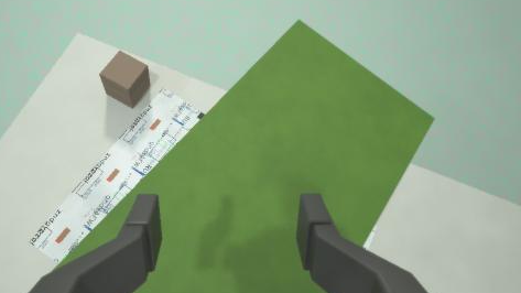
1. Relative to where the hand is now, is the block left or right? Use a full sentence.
In this image, the block sits on the gripper's left.
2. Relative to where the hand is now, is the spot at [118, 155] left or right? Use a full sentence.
In this image, the spot at [118, 155] sits on the gripper's left.
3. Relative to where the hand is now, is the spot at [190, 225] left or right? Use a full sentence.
In this image, the spot at [190, 225] sits on the gripper's left.
